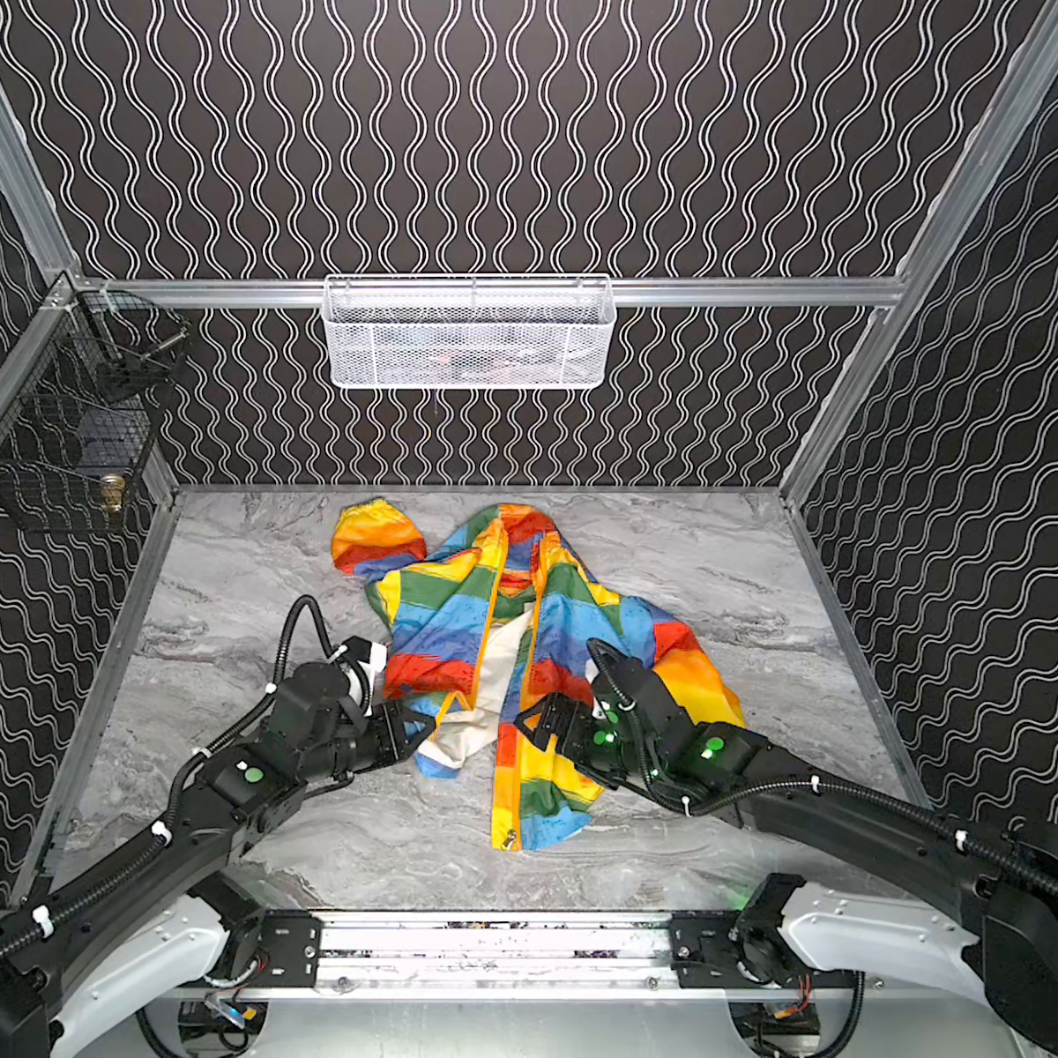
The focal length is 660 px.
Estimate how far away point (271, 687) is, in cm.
61.0
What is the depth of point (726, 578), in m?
1.099
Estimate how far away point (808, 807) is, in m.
0.526
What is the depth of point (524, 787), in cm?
87.4
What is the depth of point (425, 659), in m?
0.977
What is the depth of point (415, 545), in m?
1.110
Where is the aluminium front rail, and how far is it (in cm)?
(420, 958), 76.3 cm
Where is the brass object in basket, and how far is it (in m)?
(112, 481), 0.827 m
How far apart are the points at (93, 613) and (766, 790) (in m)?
0.953
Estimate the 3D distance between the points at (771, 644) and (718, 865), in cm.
36.2
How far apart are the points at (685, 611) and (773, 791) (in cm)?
52.9
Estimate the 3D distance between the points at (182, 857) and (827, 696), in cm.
89.5
